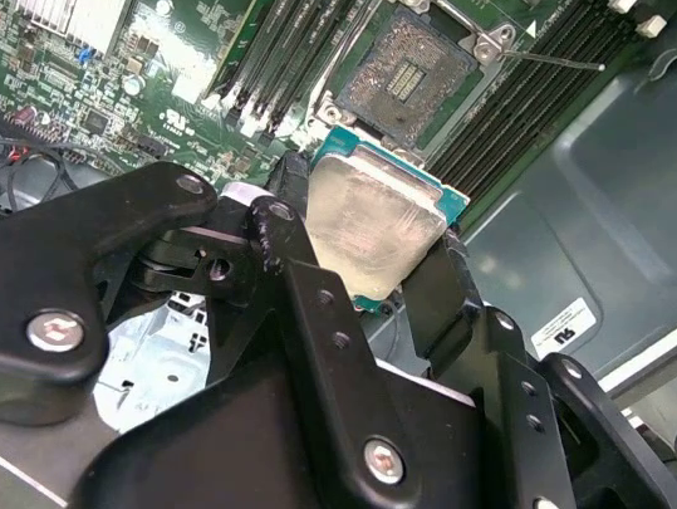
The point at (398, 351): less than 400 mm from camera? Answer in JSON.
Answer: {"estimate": true}
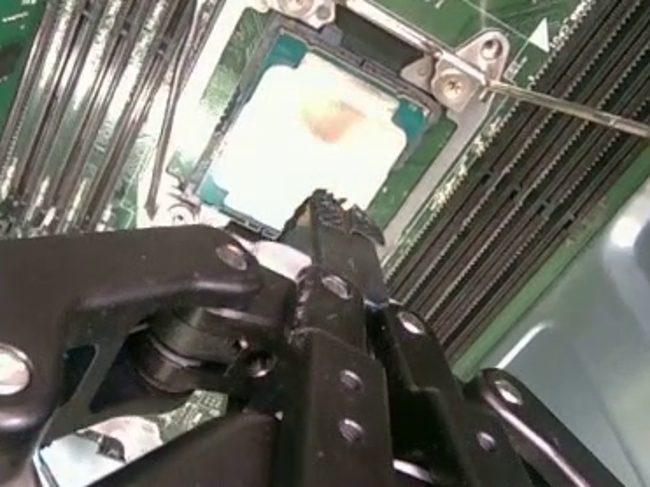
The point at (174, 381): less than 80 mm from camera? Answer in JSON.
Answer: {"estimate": false}
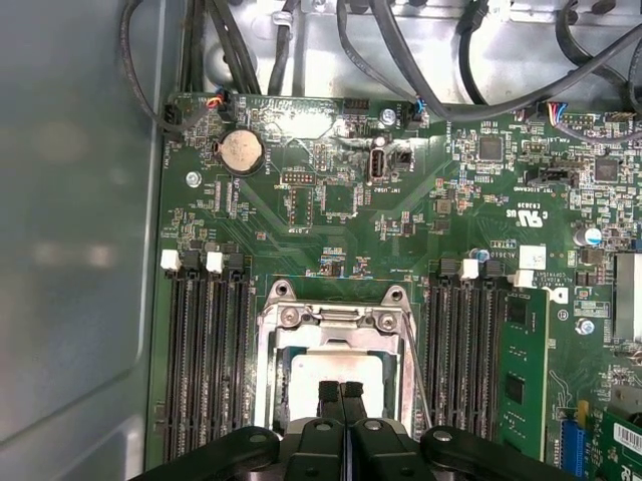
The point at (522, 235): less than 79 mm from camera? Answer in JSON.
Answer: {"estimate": false}
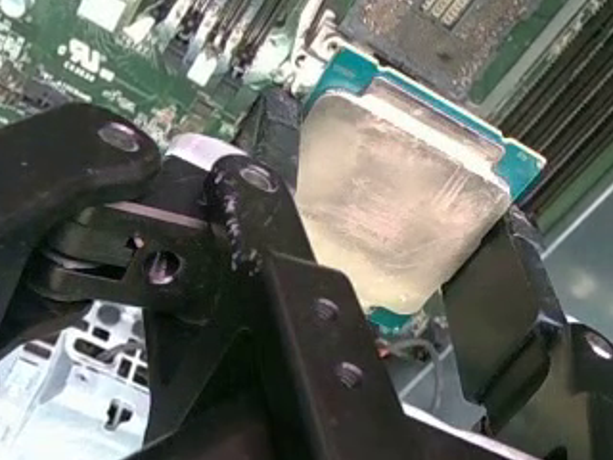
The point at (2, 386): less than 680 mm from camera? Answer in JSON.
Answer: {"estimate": true}
